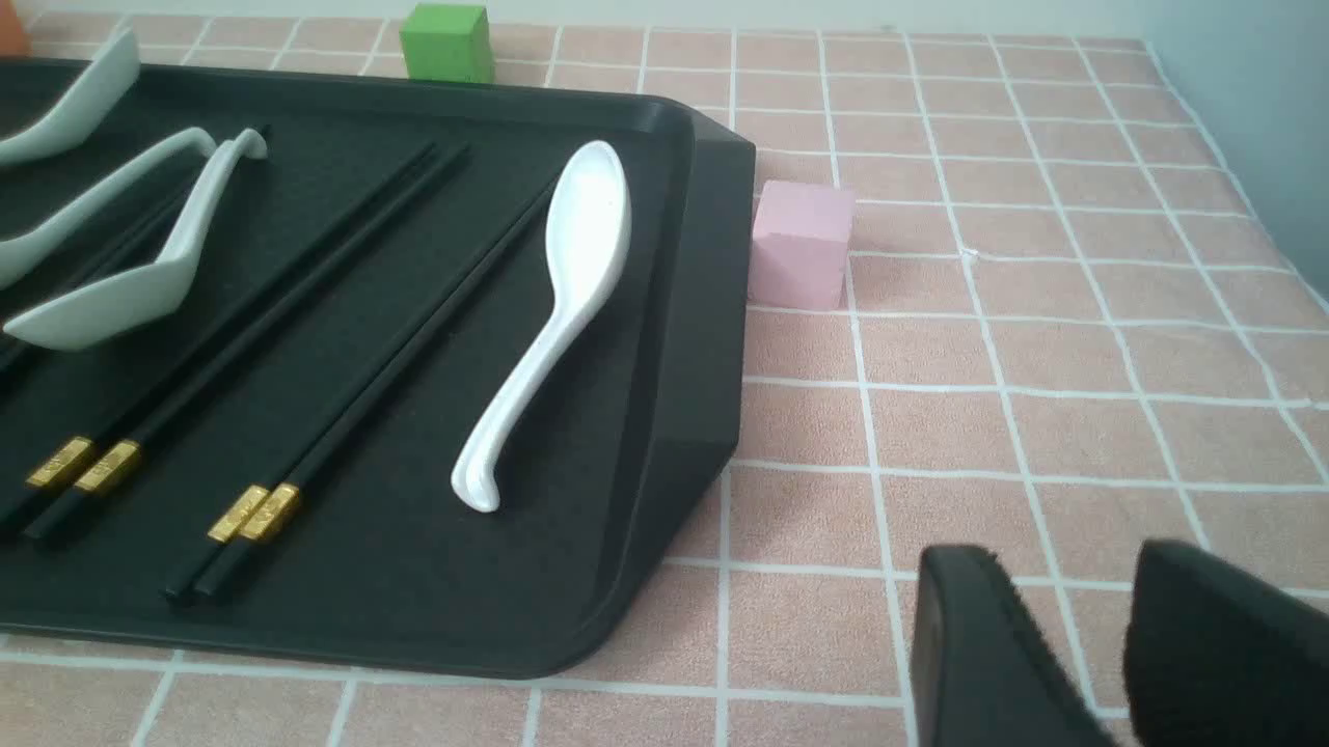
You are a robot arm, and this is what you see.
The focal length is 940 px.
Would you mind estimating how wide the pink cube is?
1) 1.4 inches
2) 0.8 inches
1
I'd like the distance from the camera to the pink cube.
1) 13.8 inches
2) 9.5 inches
1
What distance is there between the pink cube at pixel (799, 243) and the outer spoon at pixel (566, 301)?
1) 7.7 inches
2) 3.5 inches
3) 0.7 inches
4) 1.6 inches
2
